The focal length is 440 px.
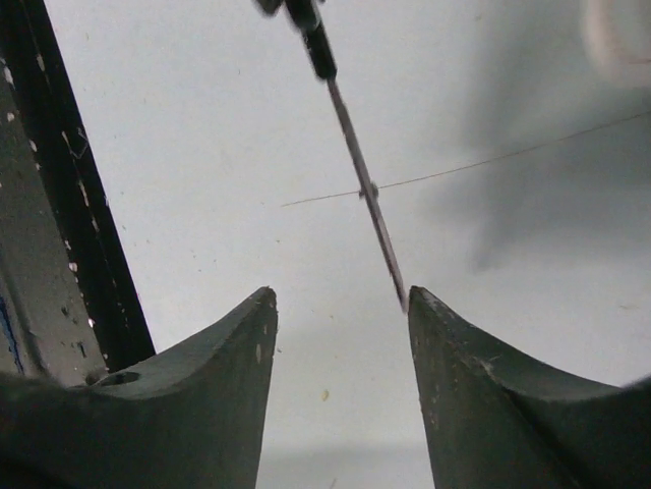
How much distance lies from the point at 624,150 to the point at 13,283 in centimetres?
31.2

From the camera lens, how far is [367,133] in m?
0.19

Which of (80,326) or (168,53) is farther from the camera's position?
(80,326)

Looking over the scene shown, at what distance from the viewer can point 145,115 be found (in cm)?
21.5

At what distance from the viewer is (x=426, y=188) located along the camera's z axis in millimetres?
185

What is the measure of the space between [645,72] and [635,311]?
100mm

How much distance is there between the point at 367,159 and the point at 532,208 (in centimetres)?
7.1

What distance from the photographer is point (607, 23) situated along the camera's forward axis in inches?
4.28

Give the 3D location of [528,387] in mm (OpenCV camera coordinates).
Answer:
(31, 22, 66)

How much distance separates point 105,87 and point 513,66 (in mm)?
189

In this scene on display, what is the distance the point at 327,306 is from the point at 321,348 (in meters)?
0.02

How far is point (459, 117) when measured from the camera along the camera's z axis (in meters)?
0.18

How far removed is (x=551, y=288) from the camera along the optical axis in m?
0.18

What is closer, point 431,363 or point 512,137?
point 431,363

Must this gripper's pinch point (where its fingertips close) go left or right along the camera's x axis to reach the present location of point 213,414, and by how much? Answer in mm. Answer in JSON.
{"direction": "left", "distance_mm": 25}

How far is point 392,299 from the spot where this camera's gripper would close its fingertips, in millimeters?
55

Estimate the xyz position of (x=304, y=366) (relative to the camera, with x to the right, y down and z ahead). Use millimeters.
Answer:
(-10, 60, 218)

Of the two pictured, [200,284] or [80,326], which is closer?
[200,284]

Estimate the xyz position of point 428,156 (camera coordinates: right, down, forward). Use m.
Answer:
(0.043, -0.037, 0.182)

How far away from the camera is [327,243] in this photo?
0.20 meters

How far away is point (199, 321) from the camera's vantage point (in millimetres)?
230

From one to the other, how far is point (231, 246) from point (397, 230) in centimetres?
8.1

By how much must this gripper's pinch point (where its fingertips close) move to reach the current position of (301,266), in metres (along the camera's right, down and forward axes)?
(-0.017, -0.007, 0.058)

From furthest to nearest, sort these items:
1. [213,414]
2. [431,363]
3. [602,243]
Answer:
[602,243], [431,363], [213,414]

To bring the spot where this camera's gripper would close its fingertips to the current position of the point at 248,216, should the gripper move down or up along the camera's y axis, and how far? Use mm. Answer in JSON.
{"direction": "up", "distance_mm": 31}

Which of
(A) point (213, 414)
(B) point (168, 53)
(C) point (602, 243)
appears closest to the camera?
(A) point (213, 414)

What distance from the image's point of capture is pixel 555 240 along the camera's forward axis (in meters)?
0.17
